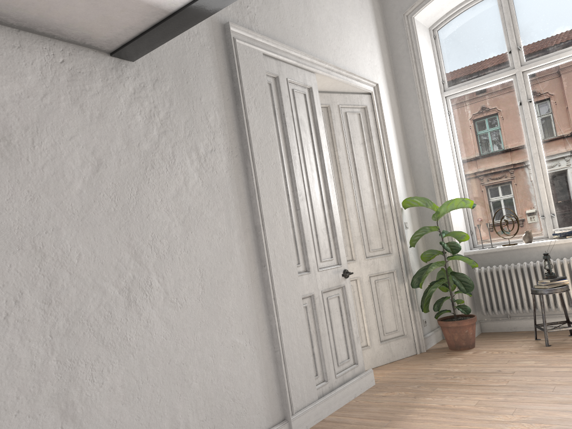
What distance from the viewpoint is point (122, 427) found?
7.85 ft

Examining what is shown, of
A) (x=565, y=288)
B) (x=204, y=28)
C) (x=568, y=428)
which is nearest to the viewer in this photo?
(x=568, y=428)

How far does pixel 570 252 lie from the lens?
5162 millimetres

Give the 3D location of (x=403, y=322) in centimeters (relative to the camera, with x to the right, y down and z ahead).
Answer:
(121, 107, 514)

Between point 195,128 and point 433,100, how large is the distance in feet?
11.9

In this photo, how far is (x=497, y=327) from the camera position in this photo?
5596 millimetres

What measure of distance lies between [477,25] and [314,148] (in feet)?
9.99

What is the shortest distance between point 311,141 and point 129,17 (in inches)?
85.7

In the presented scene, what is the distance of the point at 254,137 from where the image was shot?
11.8 ft

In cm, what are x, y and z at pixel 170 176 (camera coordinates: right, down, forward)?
(-68, -25, 291)

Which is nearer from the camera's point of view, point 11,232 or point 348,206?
point 11,232

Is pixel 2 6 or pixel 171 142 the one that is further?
pixel 171 142

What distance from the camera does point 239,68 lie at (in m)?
3.59

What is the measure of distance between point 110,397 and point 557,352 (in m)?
3.83

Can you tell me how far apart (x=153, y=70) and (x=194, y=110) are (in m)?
0.35

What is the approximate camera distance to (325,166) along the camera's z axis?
4.38 metres

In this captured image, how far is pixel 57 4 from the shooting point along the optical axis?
2171mm

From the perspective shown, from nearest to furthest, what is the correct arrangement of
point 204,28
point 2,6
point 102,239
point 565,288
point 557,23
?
point 2,6
point 102,239
point 204,28
point 565,288
point 557,23

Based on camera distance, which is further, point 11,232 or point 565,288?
point 565,288

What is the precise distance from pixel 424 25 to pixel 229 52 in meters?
3.47

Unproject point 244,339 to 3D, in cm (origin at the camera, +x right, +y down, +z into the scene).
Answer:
(-27, 77, 316)

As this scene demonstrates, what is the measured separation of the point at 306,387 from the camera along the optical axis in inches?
141

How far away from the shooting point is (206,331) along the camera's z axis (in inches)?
115
